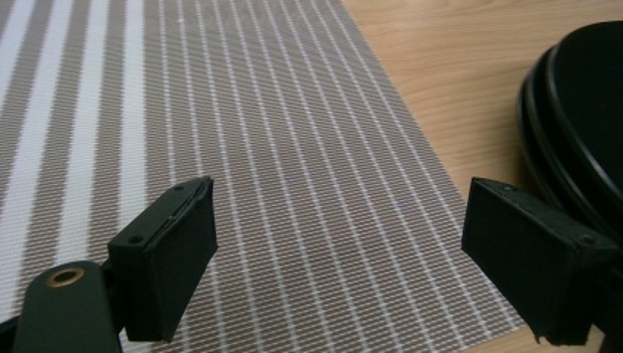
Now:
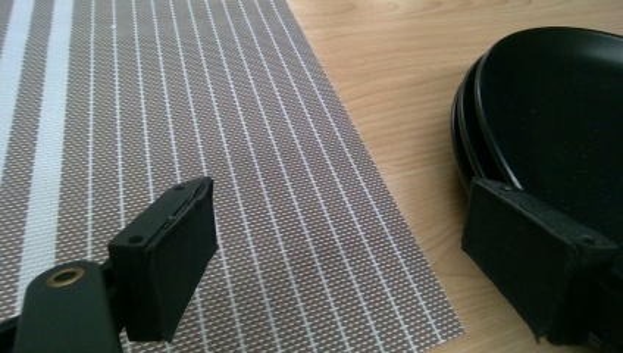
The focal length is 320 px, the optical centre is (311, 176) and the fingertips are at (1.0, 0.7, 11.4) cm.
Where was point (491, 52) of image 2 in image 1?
[562, 45]
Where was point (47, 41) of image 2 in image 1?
[125, 35]
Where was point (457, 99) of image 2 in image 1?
[524, 93]
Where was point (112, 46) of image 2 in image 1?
[181, 38]
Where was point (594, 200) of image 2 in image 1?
out of view
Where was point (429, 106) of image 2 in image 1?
[488, 101]
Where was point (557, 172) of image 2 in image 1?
out of view
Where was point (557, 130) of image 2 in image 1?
out of view
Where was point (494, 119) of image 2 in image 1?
[575, 112]
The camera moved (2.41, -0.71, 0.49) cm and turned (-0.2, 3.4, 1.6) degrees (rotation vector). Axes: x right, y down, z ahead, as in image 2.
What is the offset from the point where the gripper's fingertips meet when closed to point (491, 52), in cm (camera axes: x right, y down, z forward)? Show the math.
Same point in image 1: (562, 45)
Lens distortion: small
Without the rotation = (562, 45) rotated by (0.2, -3.4, -1.6) degrees = (529, 43)
Disparity in x = 529 − 491 = 38 px
Pixels from centre = 529 − 311 = 218 px
Depth = (focal length × move right − pixels from centre × move ahead) / disparity = (320 × 2.41 − 218 × 0.49) / 38 = (771.2 − 106.82) / 38 = 664.38 / 38 = 17.5 cm
Right of the camera = (x − centre x) × depth / focal length = (491 − 311) × 17.5 / 320 = 9.8 cm
Down from the camera = (y − centre y) × depth / focal length = (52 − 176) × 17.5 / 320 = -6.8 cm
Offset = (right, down, depth) − fingertips = (9.8, -6.8, 17.5) − (1.0, 0.7, 11.4) = (8.8, -7.5, 6.1) cm
Between the fingers? no
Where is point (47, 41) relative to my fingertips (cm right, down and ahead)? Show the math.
Same point in image 1: (125, 35)
Lens distortion: small
Without the rotation = (125, 35) rotated by (0.2, -3.4, -1.6) degrees = (94, 34)
Disparity in x = 94 − 47 = 47 px
Pixels from centre = 94 − 311 = -217 px
Depth = (focal length × move right − pixels from centre × move ahead) / disparity = (320 × 2.41 − (-217) × 0.49) / 47 = (771.2 − (-106.33)) / 47 = 877.53 / 47 = 18.7 cm
Right of the camera ≈ -15.6 cm
Down from the camera ≈ -8.0 cm
Offset = (right, down, depth) − fingertips = (-15.6, -8.0, 18.7) − (1.0, 0.7, 11.4) = (-16.6, -8.7, 7.3) cm
Between the fingers? no
